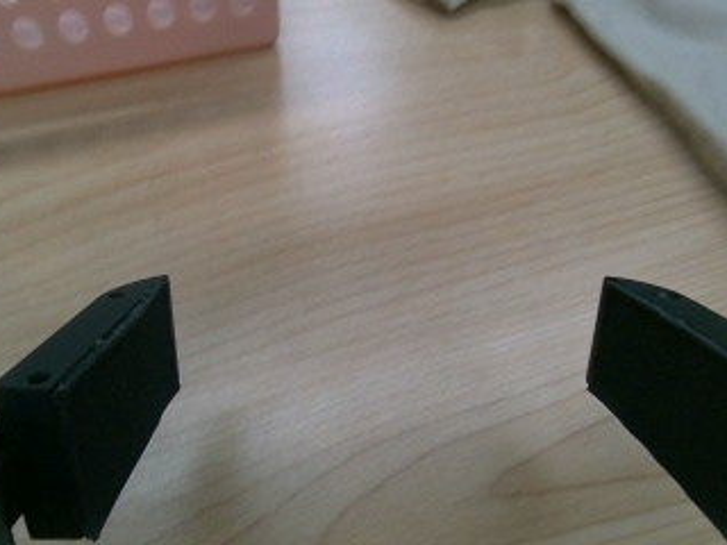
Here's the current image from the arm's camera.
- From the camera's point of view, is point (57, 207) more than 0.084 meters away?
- yep
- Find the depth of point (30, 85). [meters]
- Close to 0.176 meters.
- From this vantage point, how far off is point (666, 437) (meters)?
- It's 0.079 meters away.
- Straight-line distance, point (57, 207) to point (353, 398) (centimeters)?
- It comes to 11.1 centimeters.
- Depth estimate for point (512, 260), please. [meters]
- Point (512, 260) sits about 0.145 meters away.
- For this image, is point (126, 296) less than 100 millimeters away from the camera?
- yep
